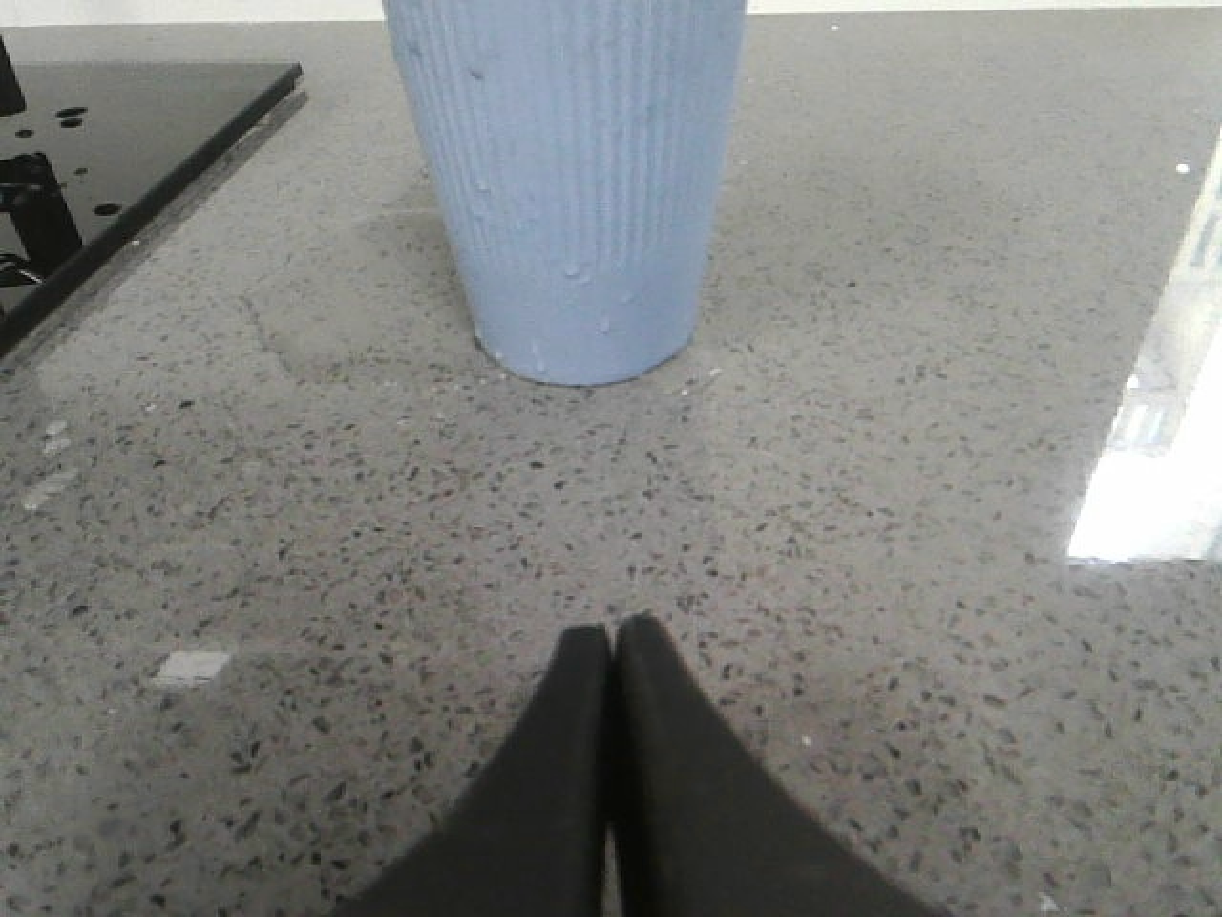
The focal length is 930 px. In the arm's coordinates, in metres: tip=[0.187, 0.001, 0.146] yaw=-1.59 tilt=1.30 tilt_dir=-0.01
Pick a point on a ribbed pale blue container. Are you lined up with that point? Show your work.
Ribbed pale blue container: at (568, 172)
Spot straight below the gripper: (637, 831)
Offset right in the picture: about -0.007 m
Offset up in the picture: about 0.101 m
Picture right, in the arm's axes = (cos(yaw), sin(yaw)) = (cos(-1.59), sin(-1.59)) = (-0.019, -1.000)
Picture up, in the arm's axes = (-sin(yaw), cos(yaw)) = (1.000, -0.019)
Move = offset right * picture right + offset up * picture up = -0.007 * (-0.019, -1.000) + 0.101 * (1.000, -0.019) = (0.101, 0.005) m
New position = tip + move = (0.187, 0.001) + (0.101, 0.005) = (0.288, 0.006) m
Distance to move = sqrt(0.101^2 + 0.005^2) = 0.101 m
Lined up (within 0.02 m)? 0.101 >= 0.02, so no
